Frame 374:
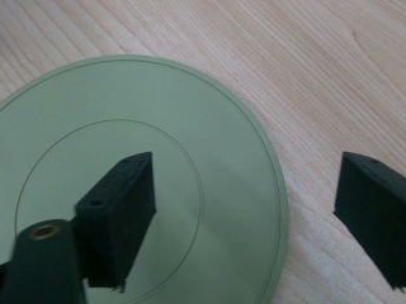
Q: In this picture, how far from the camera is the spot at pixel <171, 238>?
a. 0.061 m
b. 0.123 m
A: b
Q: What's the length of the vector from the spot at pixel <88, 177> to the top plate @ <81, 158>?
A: 0.010 m
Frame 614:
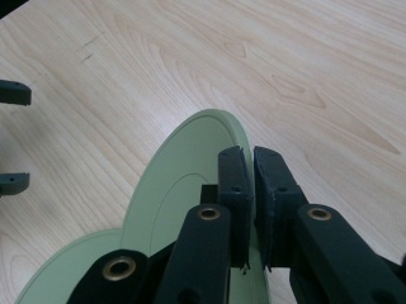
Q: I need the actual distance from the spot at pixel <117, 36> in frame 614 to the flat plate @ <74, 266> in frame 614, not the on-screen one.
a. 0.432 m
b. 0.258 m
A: b
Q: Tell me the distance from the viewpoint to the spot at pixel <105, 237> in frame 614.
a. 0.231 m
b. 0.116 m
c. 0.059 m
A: a
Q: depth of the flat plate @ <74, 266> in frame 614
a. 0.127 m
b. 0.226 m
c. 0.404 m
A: b
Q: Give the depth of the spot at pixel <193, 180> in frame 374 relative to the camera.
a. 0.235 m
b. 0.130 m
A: b
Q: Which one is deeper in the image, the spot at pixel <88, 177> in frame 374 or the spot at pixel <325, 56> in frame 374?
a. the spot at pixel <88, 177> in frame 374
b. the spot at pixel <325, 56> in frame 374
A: b
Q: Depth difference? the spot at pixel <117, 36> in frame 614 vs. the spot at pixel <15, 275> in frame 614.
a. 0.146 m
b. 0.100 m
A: b
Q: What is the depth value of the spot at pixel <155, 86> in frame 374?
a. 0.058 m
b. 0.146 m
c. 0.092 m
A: b
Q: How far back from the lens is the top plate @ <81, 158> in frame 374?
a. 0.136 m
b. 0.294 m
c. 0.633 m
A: a
